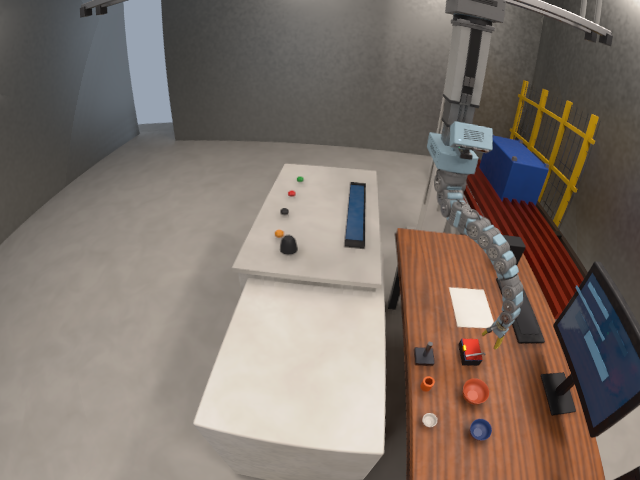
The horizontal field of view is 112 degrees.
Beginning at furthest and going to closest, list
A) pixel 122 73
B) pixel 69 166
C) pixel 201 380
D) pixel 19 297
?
pixel 122 73 > pixel 69 166 > pixel 19 297 > pixel 201 380

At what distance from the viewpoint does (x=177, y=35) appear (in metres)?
4.757

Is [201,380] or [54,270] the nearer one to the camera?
[201,380]

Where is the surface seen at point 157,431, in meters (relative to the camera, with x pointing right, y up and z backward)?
(-1.108, -1.305, -1.770)

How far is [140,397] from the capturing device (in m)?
1.956

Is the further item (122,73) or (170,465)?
(122,73)

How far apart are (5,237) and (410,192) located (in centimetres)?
617.5

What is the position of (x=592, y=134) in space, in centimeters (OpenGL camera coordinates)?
(315.8, 122.2, -271.9)

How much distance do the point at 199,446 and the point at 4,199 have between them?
4.602 m

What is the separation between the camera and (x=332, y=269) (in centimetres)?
169.4

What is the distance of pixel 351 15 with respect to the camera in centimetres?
437.6

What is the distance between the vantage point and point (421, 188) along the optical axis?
181.96 inches

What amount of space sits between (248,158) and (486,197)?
373.4 cm

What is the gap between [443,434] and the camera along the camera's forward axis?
47.25 inches

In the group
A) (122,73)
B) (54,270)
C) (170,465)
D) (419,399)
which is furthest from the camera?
(122,73)

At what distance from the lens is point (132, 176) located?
4.776 m

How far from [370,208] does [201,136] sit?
16.419 feet

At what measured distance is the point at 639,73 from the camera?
1981 mm

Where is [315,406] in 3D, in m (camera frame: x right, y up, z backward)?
(-0.018, -0.652, -1.166)

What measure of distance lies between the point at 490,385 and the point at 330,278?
1006mm

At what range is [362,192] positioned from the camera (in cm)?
233.3

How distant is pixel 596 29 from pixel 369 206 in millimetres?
1803
